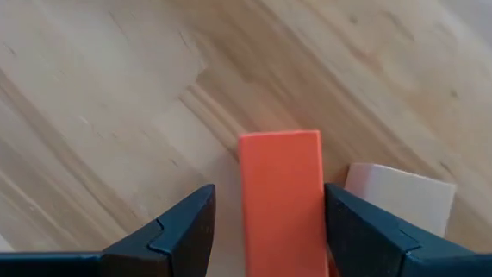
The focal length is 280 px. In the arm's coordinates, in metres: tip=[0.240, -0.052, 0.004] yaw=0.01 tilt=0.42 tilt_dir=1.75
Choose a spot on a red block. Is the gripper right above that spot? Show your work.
Red block: at (282, 210)
Spot straight below the gripper: (272, 195)
Gap right in the image: about 0.003 m
Gap up in the image: about -0.004 m
Image right, in the arm's axes = (cos(yaw), sin(yaw)) = (cos(0.01), sin(0.01)) = (1.000, 0.010)
Image up, in the arm's axes = (-sin(yaw), cos(yaw)) = (-0.010, 1.000)
Move = gap right * image right + gap up * image up = 0.003 * (1.000, 0.010) + (-0.004) * (-0.010, 1.000) = (0.003, -0.004) m
New position = tip + move = (0.240, -0.052) + (0.003, -0.004) = (0.243, -0.056) m
Length of the move = sqrt(0.003^2 + (-0.004)^2) = 0.005 m
Lined up (within 0.02 m)? 0.005 < 0.02, so yes
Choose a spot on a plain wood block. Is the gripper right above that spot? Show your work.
Plain wood block: at (403, 203)
Spot straight below the gripper: (272, 195)
Gap right in the image: about 0.051 m
Gap up in the image: about -0.004 m
Image right, in the arm's axes = (cos(yaw), sin(yaw)) = (cos(0.01), sin(0.01)) = (1.000, 0.010)
Image up, in the arm's axes = (-sin(yaw), cos(yaw)) = (-0.010, 1.000)
Move = gap right * image right + gap up * image up = 0.051 * (1.000, 0.010) + (-0.004) * (-0.010, 1.000) = (0.051, -0.003) m
New position = tip + move = (0.240, -0.052) + (0.051, -0.003) = (0.291, -0.055) m
Length of the move = sqrt(0.051^2 + (-0.003)^2) = 0.051 m
Lined up (within 0.02 m)? 0.051 >= 0.02, so no
